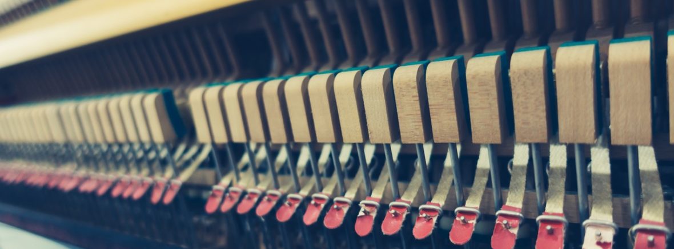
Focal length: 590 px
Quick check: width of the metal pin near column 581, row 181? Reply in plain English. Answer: In reality, the metal pin near column 581, row 181 is 0.3 cm wide.
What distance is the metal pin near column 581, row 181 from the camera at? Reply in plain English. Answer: The estimated depth of the metal pin near column 581, row 181 from the camera is 18.8 cm.
